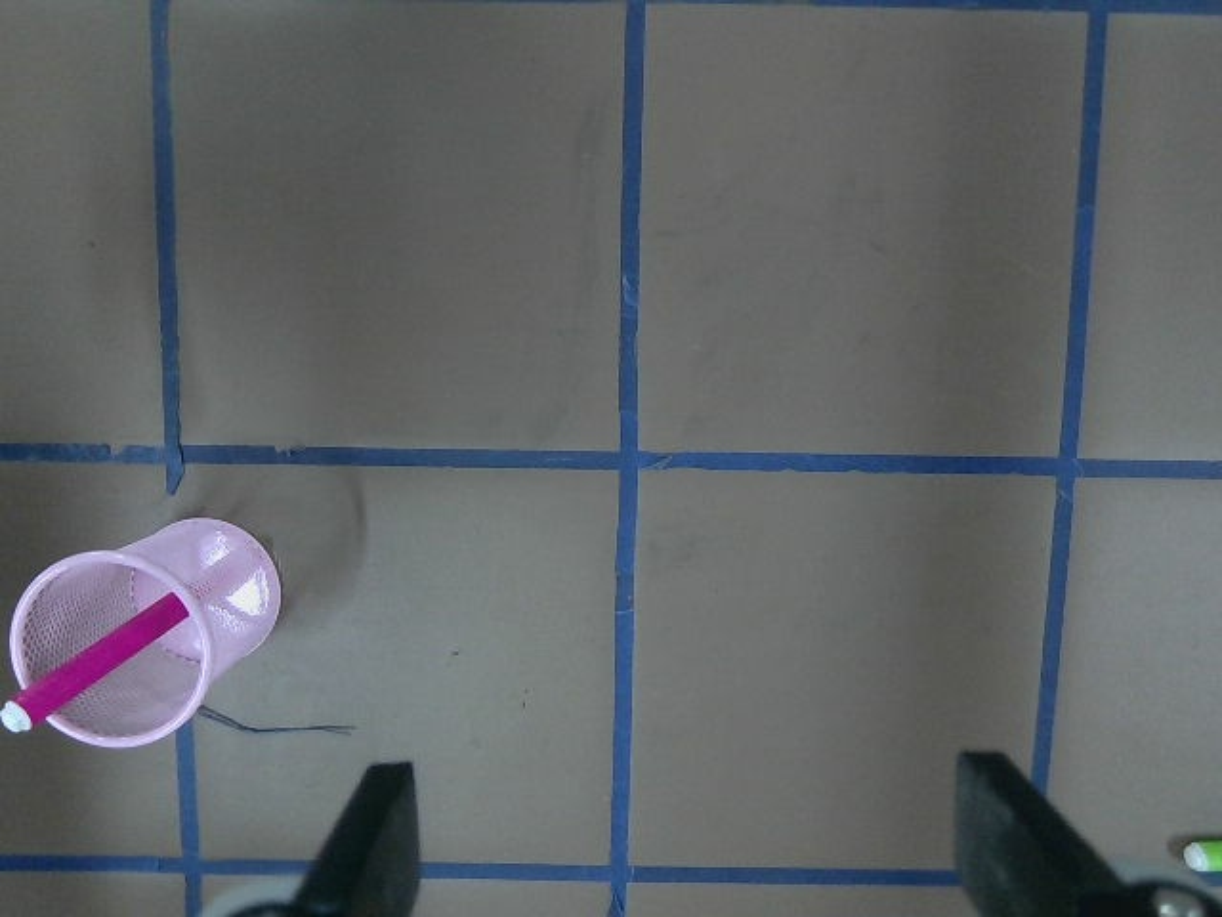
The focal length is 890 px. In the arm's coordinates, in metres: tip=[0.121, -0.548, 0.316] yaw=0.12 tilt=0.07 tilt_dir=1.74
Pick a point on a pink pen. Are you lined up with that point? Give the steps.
Pink pen: pixel (128, 639)
Going straight down, the gripper lands at: (641, 536)
Offset right in the image ≈ -0.241 m
Offset up in the image ≈ -0.033 m
Image right, in the arm's axes = (cos(yaw), sin(yaw)) = (cos(0.12), sin(0.12)) = (0.993, 0.120)
Image up, in the arm's axes = (-sin(yaw), cos(yaw)) = (-0.120, 0.993)
Move = offset right × image right + offset up × image up = -0.241 × (0.993, 0.120) + (-0.033) × (-0.120, 0.993) = (-0.235, -0.062) m
Goal = tip + move = (0.121, -0.548) + (-0.235, -0.062) = (-0.114, -0.610) m
Distance to move = √((-0.235)² + (-0.062)²) = 0.243 m
Lined up (within 0.02 m)? 0.243 ≥ 0.02, so no
